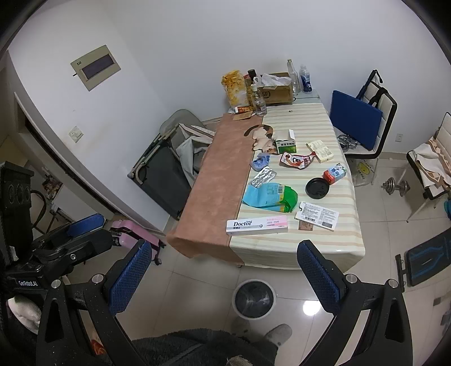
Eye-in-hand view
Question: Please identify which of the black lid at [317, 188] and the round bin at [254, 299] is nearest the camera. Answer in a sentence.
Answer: Depth-wise, of the black lid at [317, 188] and the round bin at [254, 299], the nearer is the black lid.

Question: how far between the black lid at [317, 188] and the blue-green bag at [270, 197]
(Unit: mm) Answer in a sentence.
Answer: A string stretched from the black lid at [317, 188] to the blue-green bag at [270, 197] would measure 185 millimetres.

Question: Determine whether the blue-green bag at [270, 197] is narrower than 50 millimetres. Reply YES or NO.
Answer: NO.

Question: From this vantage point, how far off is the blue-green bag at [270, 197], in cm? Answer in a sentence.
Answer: The distance between the lens and the blue-green bag at [270, 197] is 60.3 centimetres.

